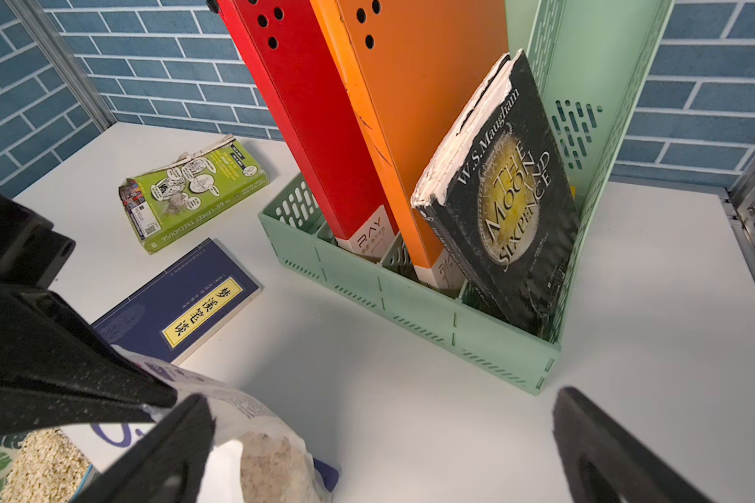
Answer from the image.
For the fingertips to be even with the dark blue book, the arm must advance 25.9 centimeters.
For the fingertips to be even with the orange folder at (411, 20), the arm must advance 22.3 centimeters.
For the fingertips to be even with the red folder at (265, 9), the arm must advance 23.2 centimeters.
For a straight-on approach to the orange folder at (411, 20), shift the end effector 2.6 centimeters to the right and 8.4 centimeters up.
From the wrist cam's viewpoint, getting the tool on the red folder at (265, 9) means going up.
The side offset from the fingertips to the dark blue book works out to 26.2 centimeters to the left.
